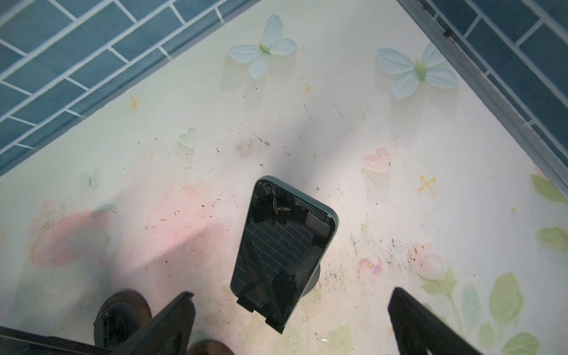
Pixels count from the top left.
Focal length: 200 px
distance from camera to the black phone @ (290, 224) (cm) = 15.4
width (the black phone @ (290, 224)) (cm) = 6.8
